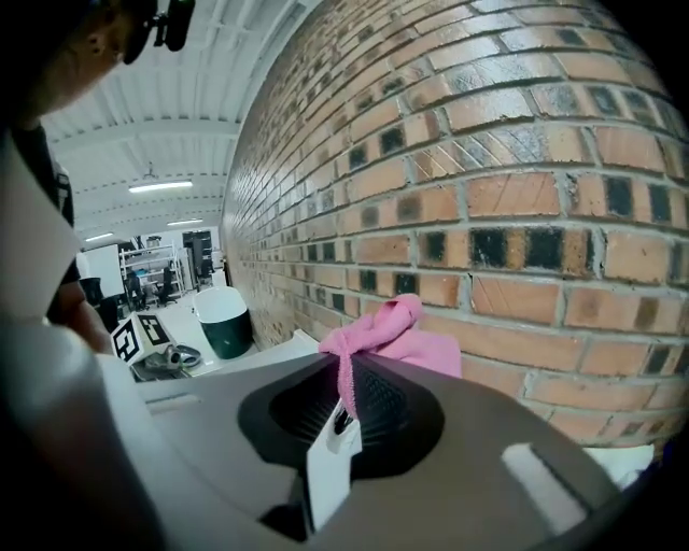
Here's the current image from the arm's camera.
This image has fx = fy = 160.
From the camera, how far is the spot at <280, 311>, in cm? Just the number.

75.1

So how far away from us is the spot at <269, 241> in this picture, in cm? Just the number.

69.3

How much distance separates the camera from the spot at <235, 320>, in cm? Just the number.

147.9

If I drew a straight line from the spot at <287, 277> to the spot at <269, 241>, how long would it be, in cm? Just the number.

22.7

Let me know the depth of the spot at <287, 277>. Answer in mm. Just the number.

594

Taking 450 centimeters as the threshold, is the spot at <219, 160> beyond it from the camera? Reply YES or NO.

NO

